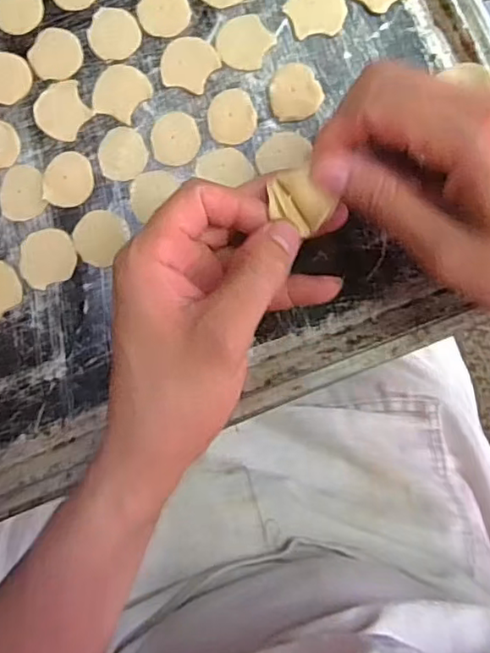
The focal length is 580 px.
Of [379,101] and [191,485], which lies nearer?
[379,101]

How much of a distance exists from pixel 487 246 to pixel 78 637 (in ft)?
0.828

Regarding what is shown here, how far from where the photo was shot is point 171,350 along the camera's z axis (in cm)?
24.7

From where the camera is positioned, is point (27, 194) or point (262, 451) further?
point (262, 451)

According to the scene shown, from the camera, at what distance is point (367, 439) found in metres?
0.499

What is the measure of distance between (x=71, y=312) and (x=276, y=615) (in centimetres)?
20.8

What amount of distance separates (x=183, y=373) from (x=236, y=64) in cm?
18.3

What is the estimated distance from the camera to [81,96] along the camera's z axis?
0.315 m

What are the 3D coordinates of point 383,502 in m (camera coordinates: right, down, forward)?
(0.095, 0.118, 0.486)

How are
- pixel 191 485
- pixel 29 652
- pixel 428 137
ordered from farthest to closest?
pixel 191 485, pixel 29 652, pixel 428 137

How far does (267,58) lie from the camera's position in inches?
12.49

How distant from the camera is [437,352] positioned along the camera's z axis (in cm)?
55.0

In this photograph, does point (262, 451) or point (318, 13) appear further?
point (262, 451)

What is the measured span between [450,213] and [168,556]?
318 mm

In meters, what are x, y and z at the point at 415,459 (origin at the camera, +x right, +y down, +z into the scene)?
(0.123, 0.091, 0.502)

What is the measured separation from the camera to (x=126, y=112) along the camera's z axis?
0.317 metres

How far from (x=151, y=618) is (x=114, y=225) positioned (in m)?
0.267

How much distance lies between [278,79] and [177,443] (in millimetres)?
202

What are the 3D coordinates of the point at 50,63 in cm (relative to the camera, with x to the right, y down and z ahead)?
(-11.6, -15.6, 31.2)

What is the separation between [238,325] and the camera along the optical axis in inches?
9.71

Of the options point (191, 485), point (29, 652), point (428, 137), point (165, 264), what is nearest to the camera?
point (428, 137)

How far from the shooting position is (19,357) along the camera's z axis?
13.12 inches

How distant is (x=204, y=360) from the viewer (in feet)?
0.807
